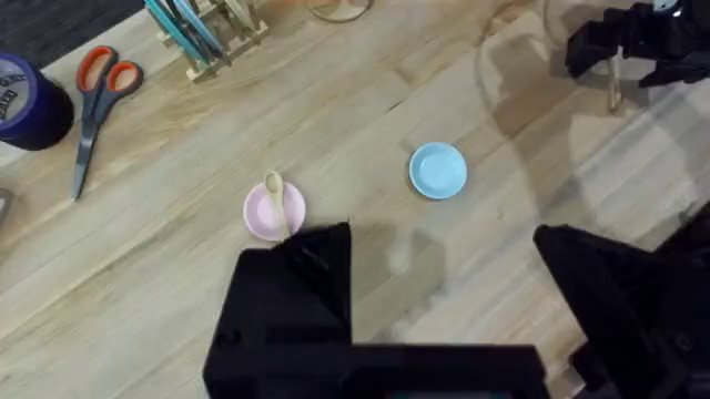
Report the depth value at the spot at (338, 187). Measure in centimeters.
It's about 54.3 cm away.
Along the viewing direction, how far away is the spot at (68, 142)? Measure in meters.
It's 0.525 m away.
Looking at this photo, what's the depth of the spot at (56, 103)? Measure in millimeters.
Around 496 mm.
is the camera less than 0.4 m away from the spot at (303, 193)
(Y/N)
N
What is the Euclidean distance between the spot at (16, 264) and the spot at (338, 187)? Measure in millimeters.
roughly 411 mm
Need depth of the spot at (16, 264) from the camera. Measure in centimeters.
49.8 cm from the camera.
